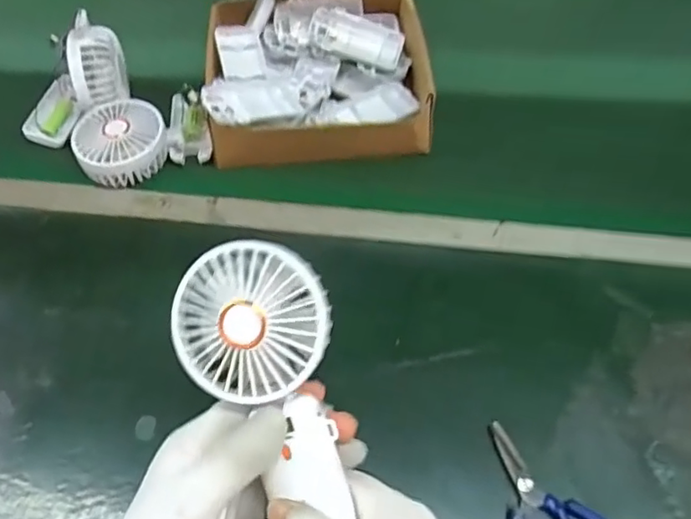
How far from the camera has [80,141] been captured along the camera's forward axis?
52.8cm

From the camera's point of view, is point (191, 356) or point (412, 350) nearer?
point (191, 356)

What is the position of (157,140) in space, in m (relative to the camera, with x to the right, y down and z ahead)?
(-0.176, -0.111, 0.521)

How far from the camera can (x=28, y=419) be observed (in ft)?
1.337

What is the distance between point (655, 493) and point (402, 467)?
0.495 ft

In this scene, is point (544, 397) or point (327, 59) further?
point (327, 59)

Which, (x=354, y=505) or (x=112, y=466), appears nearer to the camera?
(x=354, y=505)

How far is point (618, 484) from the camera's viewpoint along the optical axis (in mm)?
404

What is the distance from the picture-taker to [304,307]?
31.7 cm

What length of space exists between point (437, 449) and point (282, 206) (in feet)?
0.815

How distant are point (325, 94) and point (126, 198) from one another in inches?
8.51

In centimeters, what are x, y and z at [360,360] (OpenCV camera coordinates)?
(0.9, 7.4, 44.2)

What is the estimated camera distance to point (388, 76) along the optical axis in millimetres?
593

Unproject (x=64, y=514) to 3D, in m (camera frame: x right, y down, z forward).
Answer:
(-0.190, 0.172, 0.377)

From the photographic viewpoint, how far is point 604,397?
0.433 metres

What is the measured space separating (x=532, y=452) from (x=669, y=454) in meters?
0.081

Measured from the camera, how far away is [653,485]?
40.3 cm

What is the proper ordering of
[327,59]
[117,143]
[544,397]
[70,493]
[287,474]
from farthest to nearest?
[327,59], [117,143], [544,397], [70,493], [287,474]

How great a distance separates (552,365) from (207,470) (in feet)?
0.837

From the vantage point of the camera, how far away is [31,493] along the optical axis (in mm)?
382

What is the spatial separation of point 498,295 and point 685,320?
12.6 centimetres

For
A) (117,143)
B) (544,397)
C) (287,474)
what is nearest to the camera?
(287,474)

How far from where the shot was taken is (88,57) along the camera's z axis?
1.732 feet
